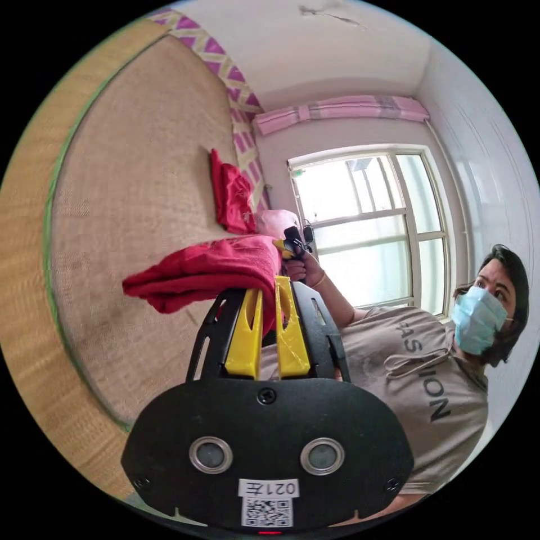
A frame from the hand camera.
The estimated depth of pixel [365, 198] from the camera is 129 centimetres.
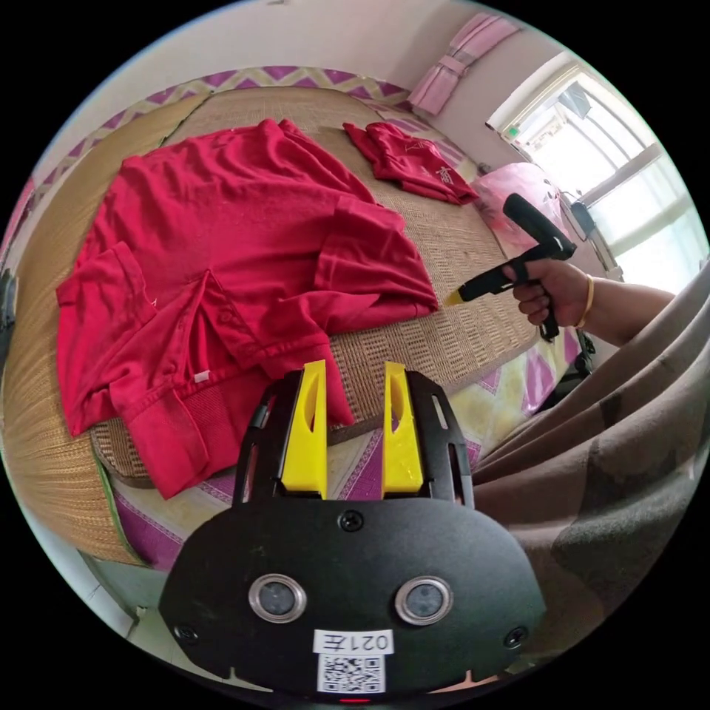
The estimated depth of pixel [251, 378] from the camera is 19 centimetres.
